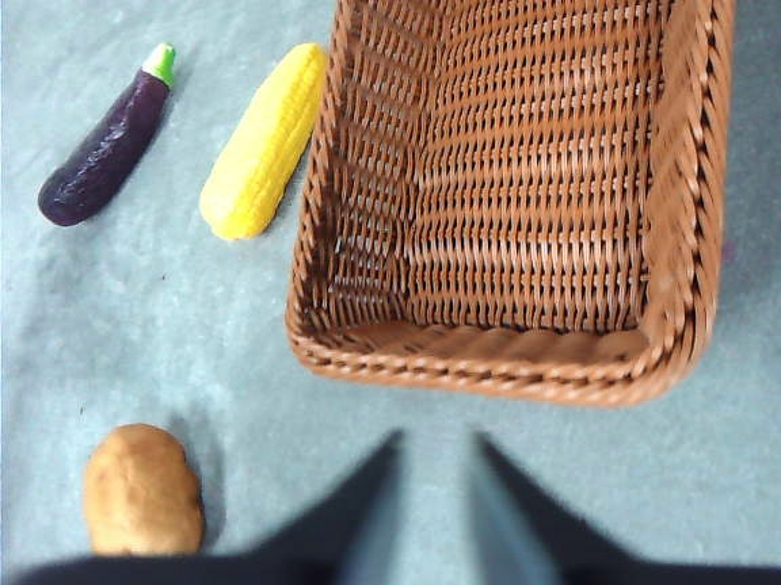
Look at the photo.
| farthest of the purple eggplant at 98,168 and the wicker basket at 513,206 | the purple eggplant |
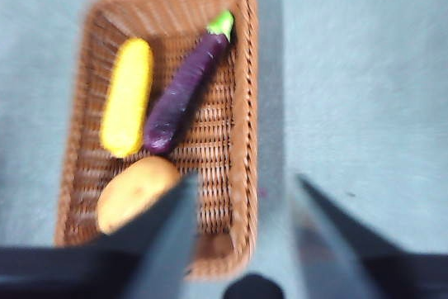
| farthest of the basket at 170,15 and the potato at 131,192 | the basket |
